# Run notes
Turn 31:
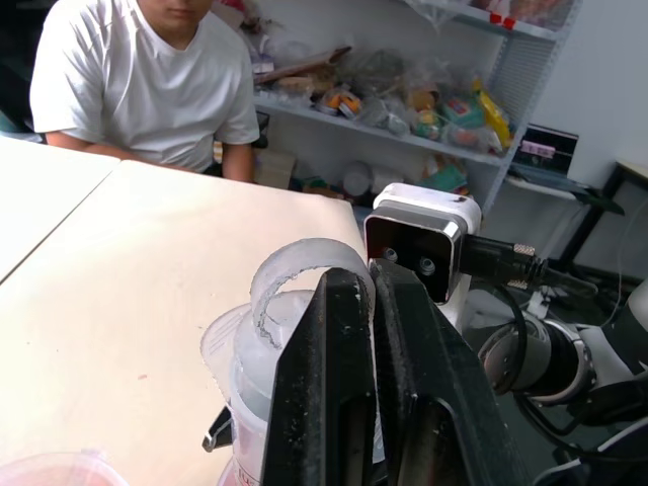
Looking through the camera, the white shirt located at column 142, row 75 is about 83.2 centimeters away.
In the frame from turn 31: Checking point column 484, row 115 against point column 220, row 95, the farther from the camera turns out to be point column 484, row 115.
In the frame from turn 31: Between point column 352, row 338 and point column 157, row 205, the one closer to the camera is point column 352, row 338.
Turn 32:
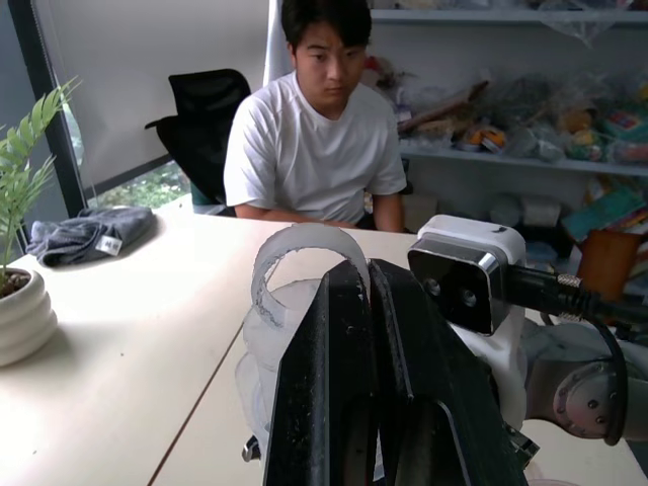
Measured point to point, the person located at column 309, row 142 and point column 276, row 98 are 12.5 centimeters apart.
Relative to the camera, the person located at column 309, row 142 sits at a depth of 96.9 centimeters.
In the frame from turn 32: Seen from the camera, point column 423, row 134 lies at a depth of 148.1 centimeters.
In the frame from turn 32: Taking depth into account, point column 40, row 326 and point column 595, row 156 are 161.3 centimeters apart.
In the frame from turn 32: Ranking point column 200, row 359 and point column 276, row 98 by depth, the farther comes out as point column 276, row 98.
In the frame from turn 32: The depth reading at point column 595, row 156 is 136.9 centimeters.
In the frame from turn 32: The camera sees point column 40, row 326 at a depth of 41.8 centimeters.
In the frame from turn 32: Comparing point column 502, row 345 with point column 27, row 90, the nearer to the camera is point column 502, row 345.
